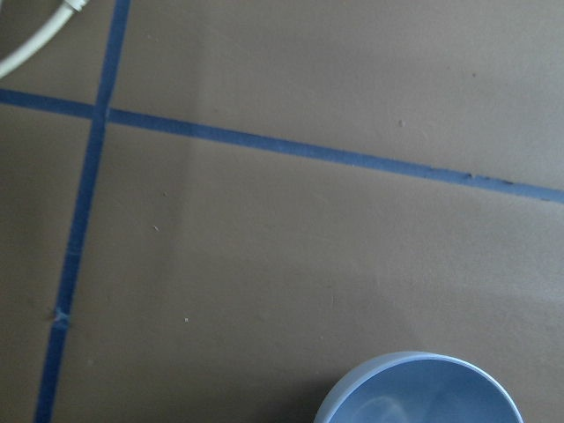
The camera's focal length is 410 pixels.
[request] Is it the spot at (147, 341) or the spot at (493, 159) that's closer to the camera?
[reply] spot at (147, 341)
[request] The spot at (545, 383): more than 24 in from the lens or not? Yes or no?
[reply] No
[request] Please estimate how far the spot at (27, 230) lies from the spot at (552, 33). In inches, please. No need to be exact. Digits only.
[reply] 15
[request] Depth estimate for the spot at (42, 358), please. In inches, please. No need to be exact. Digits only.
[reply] 9
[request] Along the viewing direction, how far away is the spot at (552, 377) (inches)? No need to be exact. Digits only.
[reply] 11
